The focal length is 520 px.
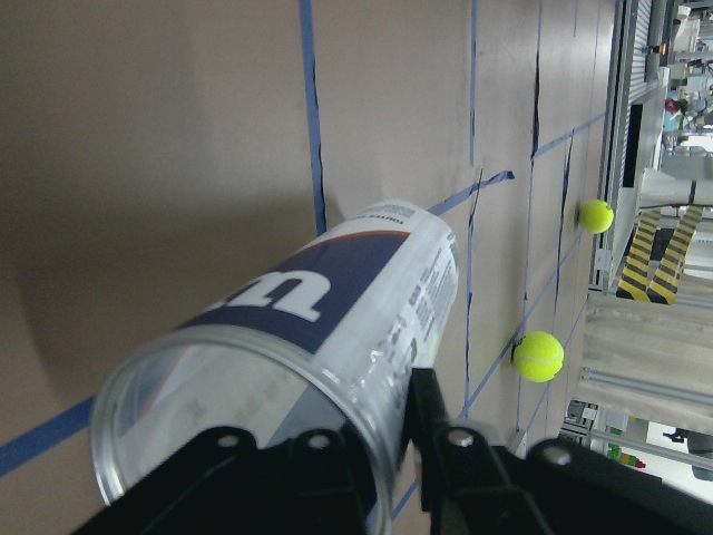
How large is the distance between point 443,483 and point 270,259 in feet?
0.573

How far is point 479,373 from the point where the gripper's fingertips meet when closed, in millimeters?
465

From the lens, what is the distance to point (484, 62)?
0.479 metres

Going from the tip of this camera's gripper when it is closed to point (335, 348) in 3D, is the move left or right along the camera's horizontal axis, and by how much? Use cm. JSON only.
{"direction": "left", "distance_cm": 1.9}

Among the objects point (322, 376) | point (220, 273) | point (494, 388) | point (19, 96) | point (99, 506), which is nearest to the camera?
point (322, 376)

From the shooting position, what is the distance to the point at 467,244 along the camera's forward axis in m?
0.506

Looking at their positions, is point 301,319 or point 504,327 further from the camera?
point 504,327

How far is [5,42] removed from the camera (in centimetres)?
14.5

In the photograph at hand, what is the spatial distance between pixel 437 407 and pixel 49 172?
136mm

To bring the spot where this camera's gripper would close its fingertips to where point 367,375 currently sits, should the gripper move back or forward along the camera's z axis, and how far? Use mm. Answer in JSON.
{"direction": "back", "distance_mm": 19}

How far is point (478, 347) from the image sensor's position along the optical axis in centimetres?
58.2

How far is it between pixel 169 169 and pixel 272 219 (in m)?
0.064

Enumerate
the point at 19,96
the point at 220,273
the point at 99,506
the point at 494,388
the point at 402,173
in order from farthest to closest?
the point at 494,388
the point at 402,173
the point at 220,273
the point at 99,506
the point at 19,96

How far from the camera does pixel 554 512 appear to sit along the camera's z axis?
0.080 m

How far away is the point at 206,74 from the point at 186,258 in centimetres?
7.4

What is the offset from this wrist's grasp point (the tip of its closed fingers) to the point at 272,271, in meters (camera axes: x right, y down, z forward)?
(-0.044, -0.037, 0.022)

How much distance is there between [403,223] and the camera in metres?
0.233

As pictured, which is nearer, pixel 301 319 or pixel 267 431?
pixel 301 319

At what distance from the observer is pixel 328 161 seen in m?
0.288

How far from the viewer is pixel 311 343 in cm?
13.7

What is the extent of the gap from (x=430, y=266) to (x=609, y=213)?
37.44 inches

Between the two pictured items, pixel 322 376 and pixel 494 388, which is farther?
pixel 494 388

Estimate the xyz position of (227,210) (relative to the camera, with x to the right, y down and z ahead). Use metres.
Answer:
(-0.060, -0.024, 0.228)

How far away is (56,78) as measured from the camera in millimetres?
158

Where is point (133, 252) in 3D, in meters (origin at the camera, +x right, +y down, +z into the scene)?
(-0.085, -0.005, 0.191)

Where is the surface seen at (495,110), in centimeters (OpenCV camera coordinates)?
(13.0, -15.5, 52.3)

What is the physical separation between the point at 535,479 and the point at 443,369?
1.361 feet
